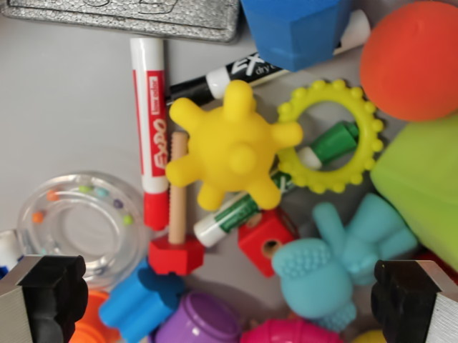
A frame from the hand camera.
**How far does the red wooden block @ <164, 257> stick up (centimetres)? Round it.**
3

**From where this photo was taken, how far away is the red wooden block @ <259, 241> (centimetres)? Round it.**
23

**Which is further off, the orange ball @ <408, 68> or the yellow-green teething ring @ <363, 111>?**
yellow-green teething ring

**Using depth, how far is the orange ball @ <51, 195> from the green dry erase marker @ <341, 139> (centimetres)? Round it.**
19

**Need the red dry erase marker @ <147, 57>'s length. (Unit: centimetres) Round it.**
12

